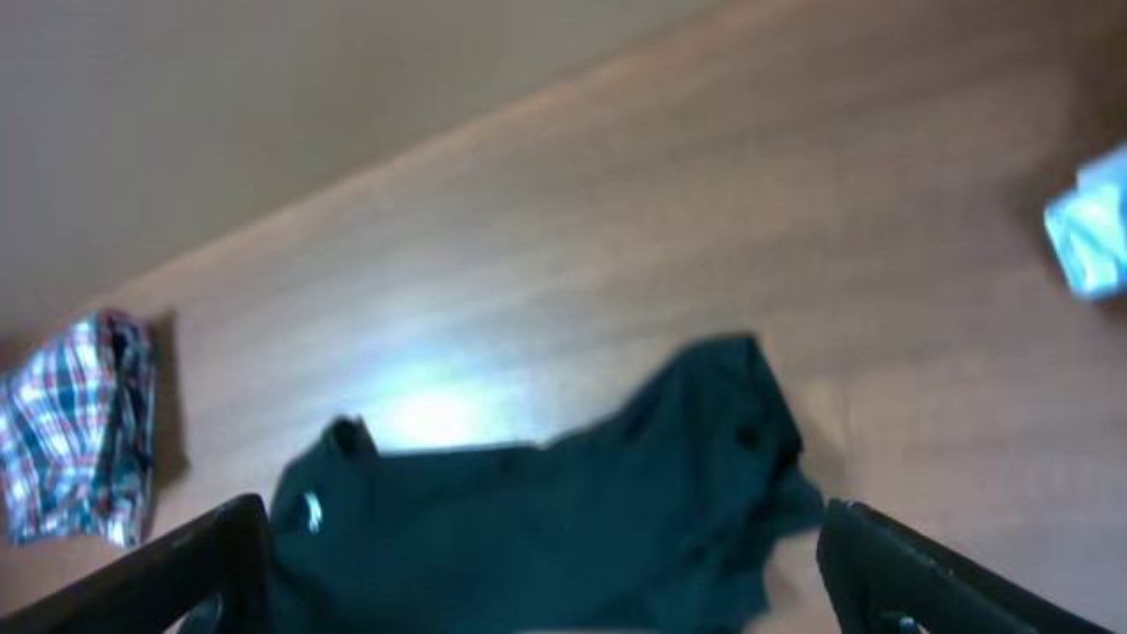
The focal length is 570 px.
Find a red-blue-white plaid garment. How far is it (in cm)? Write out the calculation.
Position in the image: (76, 397)
Edges: (77, 323), (77, 532)
Span in the image = 532 - 323 = 209 px
True span ≈ 22.1 cm
Depth = focal length × true span / span in the image = 570 × 22.1 / 209 = 60.3 cm
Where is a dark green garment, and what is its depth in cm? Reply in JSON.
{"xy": [604, 530], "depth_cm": 38.3}
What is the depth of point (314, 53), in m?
0.403
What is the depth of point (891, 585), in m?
0.076
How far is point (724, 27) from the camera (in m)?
0.425
